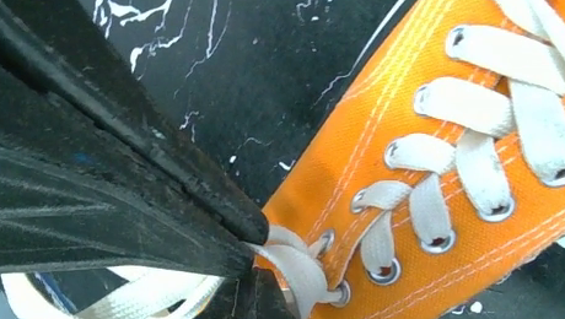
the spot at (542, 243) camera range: 13.6cm
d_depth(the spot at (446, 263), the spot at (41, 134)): 5.0cm
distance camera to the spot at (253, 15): 22.4cm
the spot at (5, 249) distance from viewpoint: 12.1cm
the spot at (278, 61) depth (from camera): 22.1cm
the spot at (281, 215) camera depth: 18.2cm
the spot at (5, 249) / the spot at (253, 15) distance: 14.0cm
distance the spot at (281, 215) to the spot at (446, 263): 6.1cm
